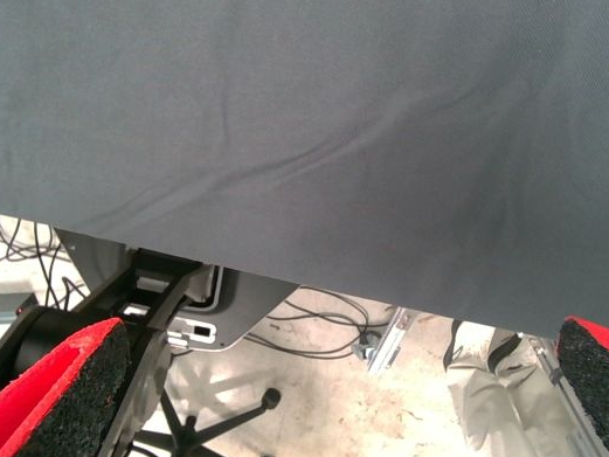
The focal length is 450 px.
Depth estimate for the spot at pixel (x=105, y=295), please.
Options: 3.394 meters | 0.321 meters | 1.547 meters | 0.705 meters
0.705 meters
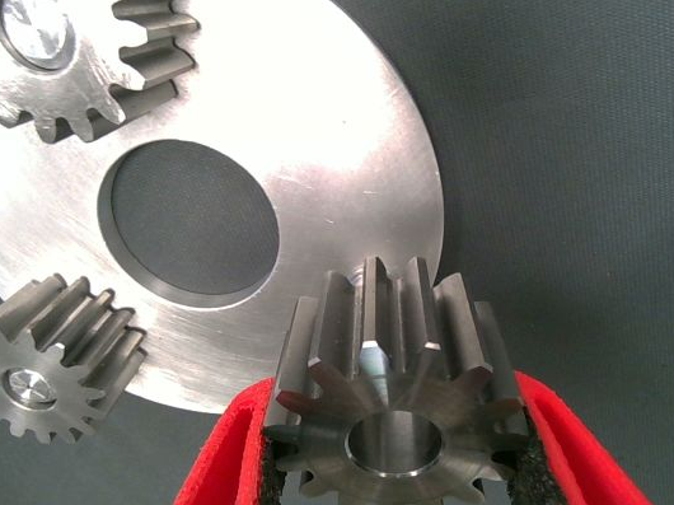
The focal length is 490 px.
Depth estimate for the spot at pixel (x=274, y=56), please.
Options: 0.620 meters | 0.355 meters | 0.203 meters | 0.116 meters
0.116 meters
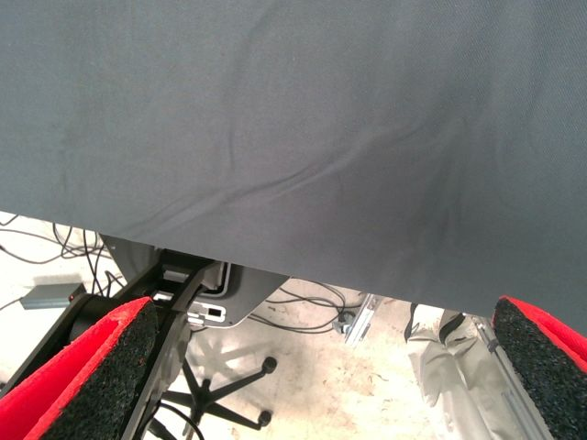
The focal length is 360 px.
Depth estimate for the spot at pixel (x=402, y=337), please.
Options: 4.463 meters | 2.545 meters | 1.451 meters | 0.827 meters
1.451 meters
